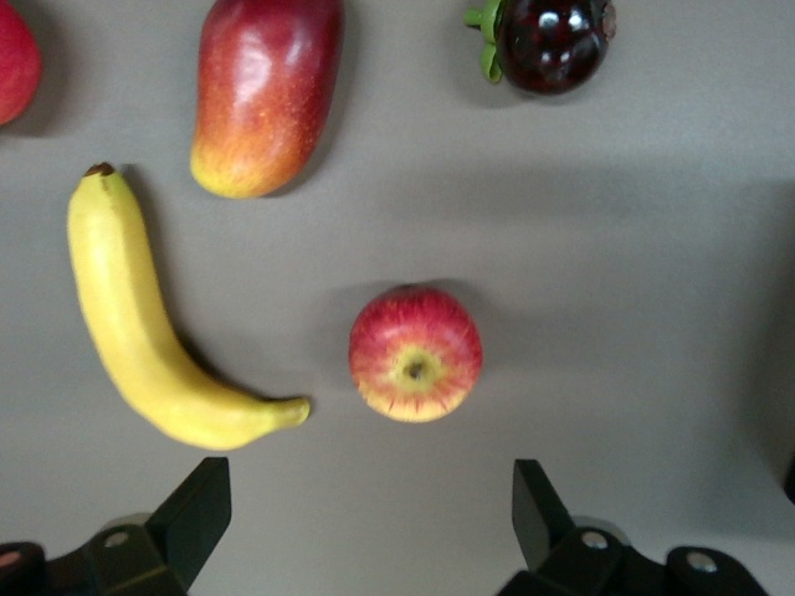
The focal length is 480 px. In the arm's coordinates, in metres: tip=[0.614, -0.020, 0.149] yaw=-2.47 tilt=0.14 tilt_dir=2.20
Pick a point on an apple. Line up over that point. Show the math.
Apple: at (416, 354)
Spot straight below the gripper: (382, 382)
Error right in the picture ≈ 0.018 m
Error up in the picture ≈ 0.015 m
Picture right, in the arm's axes = (cos(yaw), sin(yaw)) = (cos(-2.47), sin(-2.47)) = (-0.783, -0.622)
Picture up, in the arm's axes = (-sin(yaw), cos(yaw)) = (0.622, -0.783)
Move = error right × picture right + error up × picture up = 0.018 × (-0.783, -0.622) + 0.015 × (0.622, -0.783) = (-0.005, -0.023) m
New position = tip + move = (0.614, -0.020) + (-0.005, -0.023) = (0.609, -0.043) m
Distance to move = √((-0.005)² + (-0.023)²) = 0.024 m
Lined up to begin with (within 0.02 m)? 0.024 ≥ 0.02, so no
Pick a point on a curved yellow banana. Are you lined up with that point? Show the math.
Curved yellow banana: at (137, 334)
Spot straight below the gripper: (382, 382)
Error right in the picture ≈ -0.142 m
Error up in the picture ≈ 0.020 m
Picture right, in the arm's axes = (cos(yaw), sin(yaw)) = (cos(-2.47), sin(-2.47)) = (-0.783, -0.622)
Picture up, in the arm's axes = (-sin(yaw), cos(yaw)) = (0.622, -0.783)
Move = error right × picture right + error up × picture up = -0.142 × (-0.783, -0.622) + 0.020 × (0.622, -0.783) = (0.124, 0.073) m
New position = tip + move = (0.614, -0.020) + (0.124, 0.073) = (0.738, 0.053) m
Distance to move = √(0.124² + 0.073²) = 0.144 m
Lined up (within 0.02 m)? 0.144 ≥ 0.02, so no
